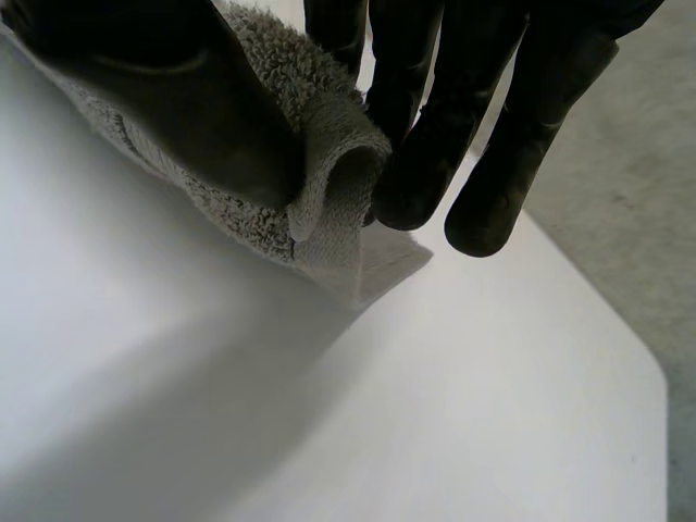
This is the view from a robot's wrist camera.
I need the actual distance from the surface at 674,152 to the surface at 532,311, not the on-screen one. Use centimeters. 28.3
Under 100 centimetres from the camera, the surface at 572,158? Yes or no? Yes.
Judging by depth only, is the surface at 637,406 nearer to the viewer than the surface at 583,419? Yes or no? No.
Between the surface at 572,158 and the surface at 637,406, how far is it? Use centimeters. 33.4
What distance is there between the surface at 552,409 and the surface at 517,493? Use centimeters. 11.2
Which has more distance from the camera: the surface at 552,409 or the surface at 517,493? surface at 552,409
